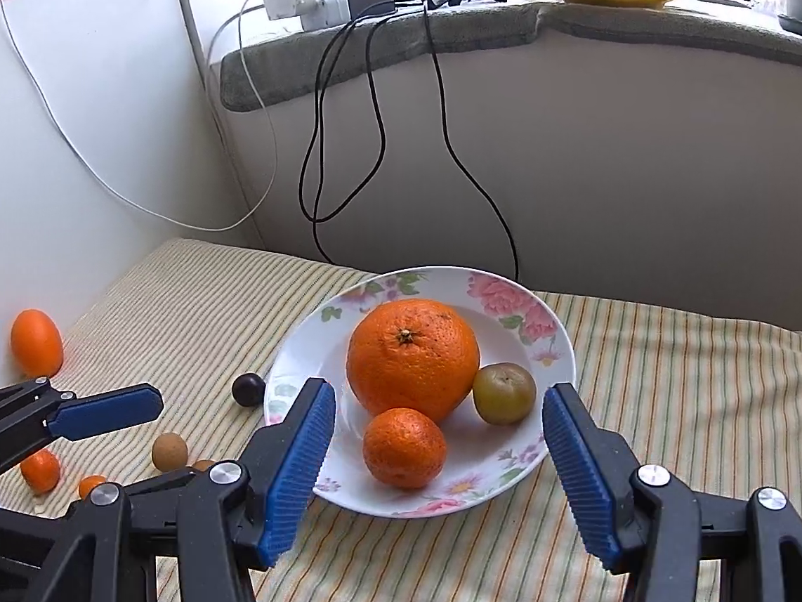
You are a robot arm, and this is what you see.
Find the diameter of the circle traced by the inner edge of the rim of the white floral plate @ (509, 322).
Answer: 167 mm
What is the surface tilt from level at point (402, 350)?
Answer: 19 deg
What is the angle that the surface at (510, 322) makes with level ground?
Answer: 32 deg
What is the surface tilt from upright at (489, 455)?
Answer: 63 deg
